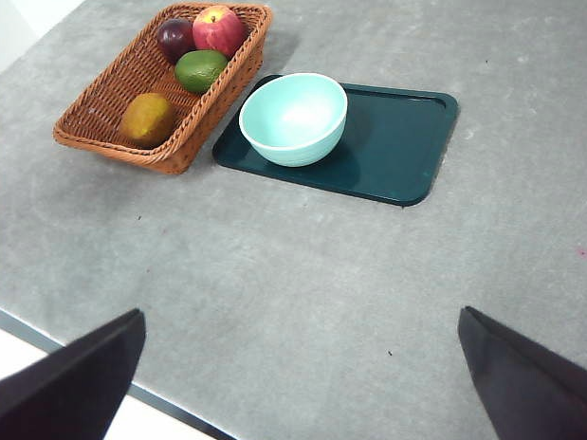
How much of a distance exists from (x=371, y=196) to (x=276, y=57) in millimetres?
299

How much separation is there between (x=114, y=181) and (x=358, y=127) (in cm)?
31.5

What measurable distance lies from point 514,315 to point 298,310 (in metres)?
0.183

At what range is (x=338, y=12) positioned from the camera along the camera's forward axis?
654 millimetres

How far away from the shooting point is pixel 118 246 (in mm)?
488

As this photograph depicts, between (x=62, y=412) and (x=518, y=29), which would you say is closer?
(x=62, y=412)

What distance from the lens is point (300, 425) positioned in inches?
13.38

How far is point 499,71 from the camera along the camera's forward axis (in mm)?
508

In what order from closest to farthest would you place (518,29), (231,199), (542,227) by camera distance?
(542,227)
(231,199)
(518,29)

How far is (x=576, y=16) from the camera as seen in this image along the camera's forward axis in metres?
0.532

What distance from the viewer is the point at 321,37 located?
0.628 meters

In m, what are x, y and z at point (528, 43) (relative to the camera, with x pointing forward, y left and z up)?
(0.524, -0.290, 0.219)

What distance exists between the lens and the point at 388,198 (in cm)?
43.6

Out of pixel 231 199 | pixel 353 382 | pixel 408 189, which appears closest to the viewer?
pixel 353 382

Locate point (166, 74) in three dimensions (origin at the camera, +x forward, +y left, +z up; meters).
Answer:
(0.643, 0.189, 0.217)

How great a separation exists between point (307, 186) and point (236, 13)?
296 millimetres

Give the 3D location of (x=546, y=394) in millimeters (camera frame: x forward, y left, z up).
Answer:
(84, -50, -35)

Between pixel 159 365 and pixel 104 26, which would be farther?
pixel 104 26

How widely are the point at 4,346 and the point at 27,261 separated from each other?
0.337ft

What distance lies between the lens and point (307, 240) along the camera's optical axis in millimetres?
436

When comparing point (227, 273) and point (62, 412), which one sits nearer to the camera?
point (62, 412)

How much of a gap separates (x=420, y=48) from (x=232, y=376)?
46.5 centimetres

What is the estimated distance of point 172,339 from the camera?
40.7cm
